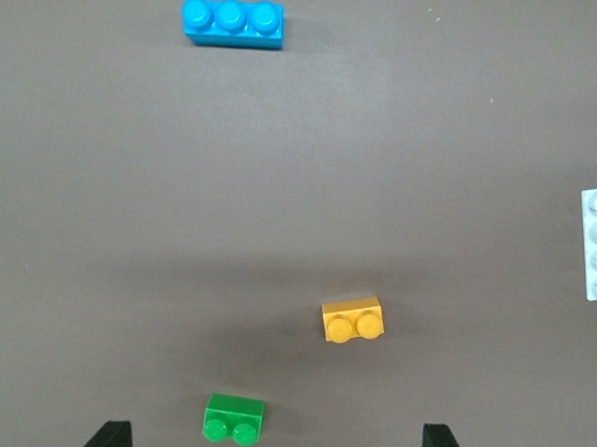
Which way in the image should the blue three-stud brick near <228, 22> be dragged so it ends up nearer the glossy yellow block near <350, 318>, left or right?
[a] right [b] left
[a]

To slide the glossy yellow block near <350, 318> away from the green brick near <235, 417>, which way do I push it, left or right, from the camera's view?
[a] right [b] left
[a]

